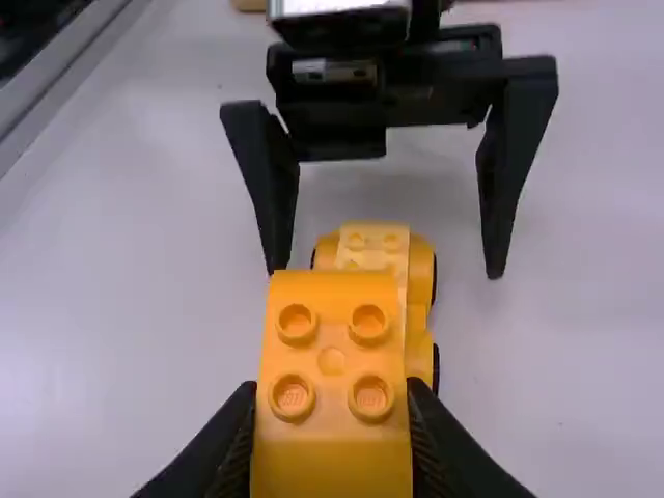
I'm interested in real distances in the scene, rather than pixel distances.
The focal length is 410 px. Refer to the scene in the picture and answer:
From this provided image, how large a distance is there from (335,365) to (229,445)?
3.0 centimetres

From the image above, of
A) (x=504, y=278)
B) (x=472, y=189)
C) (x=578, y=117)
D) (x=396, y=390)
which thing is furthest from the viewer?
(x=578, y=117)

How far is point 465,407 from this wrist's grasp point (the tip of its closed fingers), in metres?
0.106

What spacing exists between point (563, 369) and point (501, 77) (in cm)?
13.0

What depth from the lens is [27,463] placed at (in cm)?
17.9

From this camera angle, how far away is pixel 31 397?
0.197 metres

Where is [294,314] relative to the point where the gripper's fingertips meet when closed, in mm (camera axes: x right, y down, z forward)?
(-10, -21, 0)

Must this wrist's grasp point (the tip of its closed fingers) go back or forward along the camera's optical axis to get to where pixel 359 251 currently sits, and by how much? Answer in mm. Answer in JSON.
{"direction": "forward", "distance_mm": 84}

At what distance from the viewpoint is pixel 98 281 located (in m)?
0.235

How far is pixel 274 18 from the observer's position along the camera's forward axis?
12.6cm

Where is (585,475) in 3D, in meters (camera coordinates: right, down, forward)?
(0.099, 0.087, 0.159)

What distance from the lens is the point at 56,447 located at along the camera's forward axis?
182 millimetres

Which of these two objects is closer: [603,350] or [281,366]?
[281,366]

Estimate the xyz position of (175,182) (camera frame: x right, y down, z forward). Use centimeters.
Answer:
(-10.8, -4.9, 27.9)

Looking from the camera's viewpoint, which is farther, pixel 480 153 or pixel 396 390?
pixel 480 153

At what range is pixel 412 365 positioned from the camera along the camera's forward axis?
0.157 metres

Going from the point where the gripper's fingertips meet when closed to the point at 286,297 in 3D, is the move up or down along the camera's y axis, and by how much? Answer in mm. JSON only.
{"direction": "up", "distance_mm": 24}

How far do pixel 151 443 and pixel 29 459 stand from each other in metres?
0.055

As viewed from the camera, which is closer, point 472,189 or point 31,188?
point 472,189

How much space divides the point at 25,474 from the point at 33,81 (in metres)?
0.291

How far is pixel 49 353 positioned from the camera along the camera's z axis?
0.690 ft

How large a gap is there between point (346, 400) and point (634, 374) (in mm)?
164

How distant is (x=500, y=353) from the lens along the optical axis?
190 mm

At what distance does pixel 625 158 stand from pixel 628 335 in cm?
13.0

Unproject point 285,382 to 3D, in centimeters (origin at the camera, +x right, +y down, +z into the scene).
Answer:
(-1.0, 2.7, 8.6)

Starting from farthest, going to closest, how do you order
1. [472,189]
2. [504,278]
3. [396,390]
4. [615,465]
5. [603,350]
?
[472,189], [504,278], [603,350], [615,465], [396,390]

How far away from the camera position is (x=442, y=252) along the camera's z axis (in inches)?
8.93
